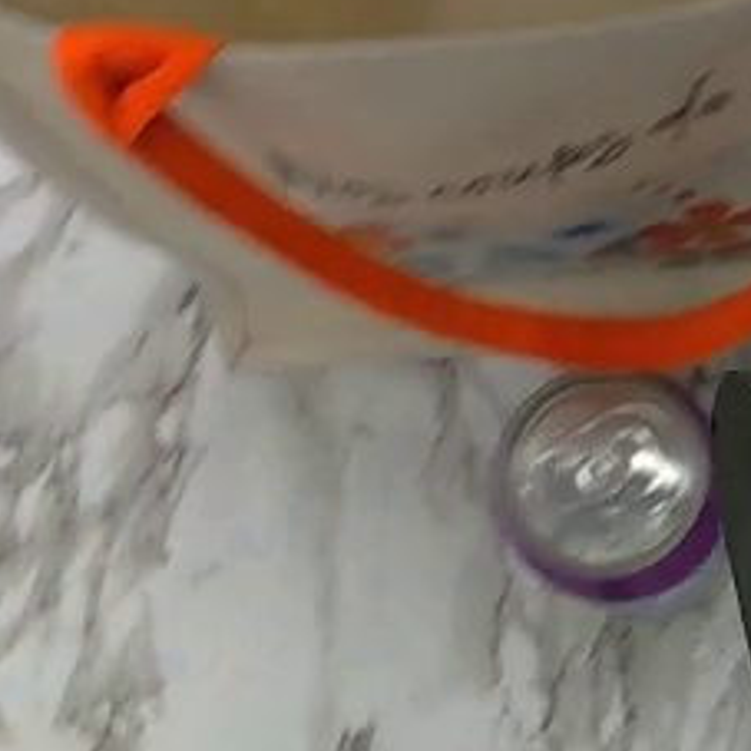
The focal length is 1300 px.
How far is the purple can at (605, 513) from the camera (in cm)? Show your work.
True size ~ 5.9 cm
Edges: (605, 378), (605, 603)
Apparent size = 603 - 378 = 225 px
Distance from the camera = focal length * true size / apparent size = 1300 * 5.9 / 225 = 34.1 cm
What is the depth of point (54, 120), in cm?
31.4
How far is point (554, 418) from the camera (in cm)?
35.2
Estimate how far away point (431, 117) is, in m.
0.27
